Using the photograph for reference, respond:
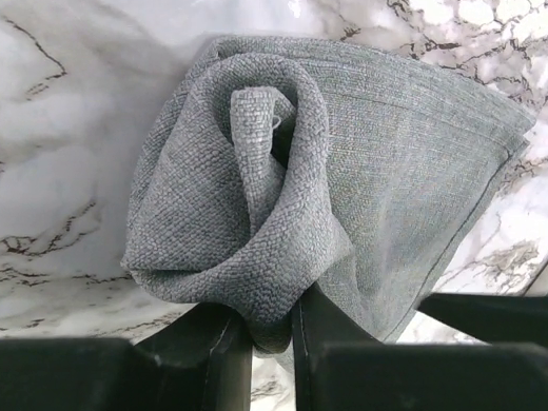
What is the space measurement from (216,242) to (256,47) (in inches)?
2.12

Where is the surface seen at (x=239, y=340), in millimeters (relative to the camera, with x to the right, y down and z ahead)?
(-7, 30, 90)

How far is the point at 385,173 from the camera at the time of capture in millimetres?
169

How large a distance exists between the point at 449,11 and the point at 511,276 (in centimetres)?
28.9

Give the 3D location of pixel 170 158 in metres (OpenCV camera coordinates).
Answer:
(-0.025, -0.011, 0.103)

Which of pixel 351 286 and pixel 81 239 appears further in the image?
pixel 351 286

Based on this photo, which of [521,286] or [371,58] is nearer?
[371,58]

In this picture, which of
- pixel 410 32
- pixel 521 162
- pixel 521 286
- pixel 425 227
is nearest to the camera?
pixel 410 32

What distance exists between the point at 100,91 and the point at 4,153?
0.085 feet

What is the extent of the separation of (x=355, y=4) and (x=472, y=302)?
0.116 m

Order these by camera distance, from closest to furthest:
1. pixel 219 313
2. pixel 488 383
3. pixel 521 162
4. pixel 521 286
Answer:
pixel 488 383, pixel 219 313, pixel 521 162, pixel 521 286

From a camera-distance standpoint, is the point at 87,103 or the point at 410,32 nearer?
the point at 87,103

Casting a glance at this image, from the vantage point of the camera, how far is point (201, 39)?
0.353 feet

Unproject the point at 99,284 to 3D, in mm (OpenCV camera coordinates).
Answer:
(-54, 24, 129)

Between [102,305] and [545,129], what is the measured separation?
10.05 inches

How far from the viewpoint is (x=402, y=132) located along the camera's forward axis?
6.45 inches

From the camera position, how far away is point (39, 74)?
0.305 feet

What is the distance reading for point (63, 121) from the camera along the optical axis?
0.100 m

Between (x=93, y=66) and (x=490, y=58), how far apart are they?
0.527 ft

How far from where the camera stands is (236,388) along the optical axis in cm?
8.8

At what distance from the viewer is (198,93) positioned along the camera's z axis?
0.341 feet

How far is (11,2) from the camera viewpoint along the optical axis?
8.4 centimetres

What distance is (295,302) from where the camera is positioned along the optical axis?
101mm
